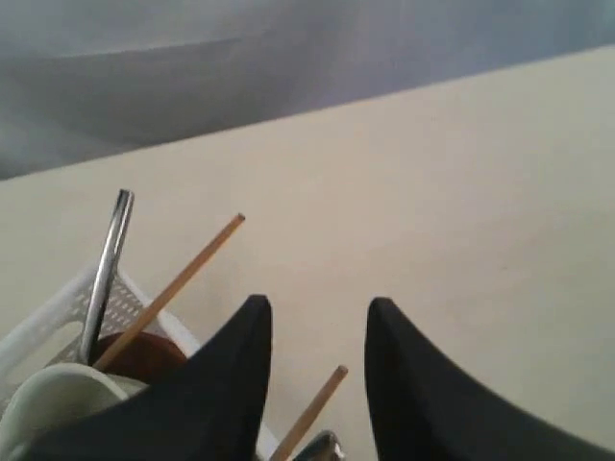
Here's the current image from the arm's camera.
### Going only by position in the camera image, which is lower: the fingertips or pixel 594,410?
Pixel 594,410 is lower in the camera image.

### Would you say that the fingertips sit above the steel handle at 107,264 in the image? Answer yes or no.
No.

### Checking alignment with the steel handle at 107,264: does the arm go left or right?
The steel handle at 107,264 is positioned to the gripper's left.

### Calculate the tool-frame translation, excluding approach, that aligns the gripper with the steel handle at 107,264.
To line the gripper up with the steel handle at 107,264 in its own frame, it should move 11.9 centimeters left and 5.6 centimeters down.

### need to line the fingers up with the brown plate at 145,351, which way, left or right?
Relative to the gripper, the brown plate at 145,351 is on the left.

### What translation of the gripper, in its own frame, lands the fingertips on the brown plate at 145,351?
The hand-frame displacement from the fingertips to the brown plate at 145,351 is 9.6 centimeters left, 10.4 centimeters down and 13.6 centimeters forward.

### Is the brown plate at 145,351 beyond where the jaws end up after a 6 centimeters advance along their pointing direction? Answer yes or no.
Yes

